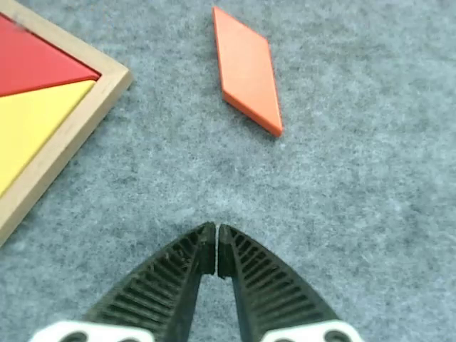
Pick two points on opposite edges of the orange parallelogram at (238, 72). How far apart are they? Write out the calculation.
True span ≈ 2.6 cm
Opposite edges: (219, 76), (272, 66)
Apparent span = √((272 - 219)² + (76 - 66)²) = 54 px
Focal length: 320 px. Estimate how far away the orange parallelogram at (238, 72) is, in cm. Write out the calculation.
Depth = focal length × true span / apparent span = 320 × 2.6 / 54 = 15.4 cm
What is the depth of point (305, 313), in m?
0.083
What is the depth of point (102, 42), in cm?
17.1
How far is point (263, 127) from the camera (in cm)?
15.2
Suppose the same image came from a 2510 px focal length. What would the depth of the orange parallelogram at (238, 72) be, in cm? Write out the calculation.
Depth = focal length × true span / apparent span = 2510 × 2.6 / 54 = 120.9 cm
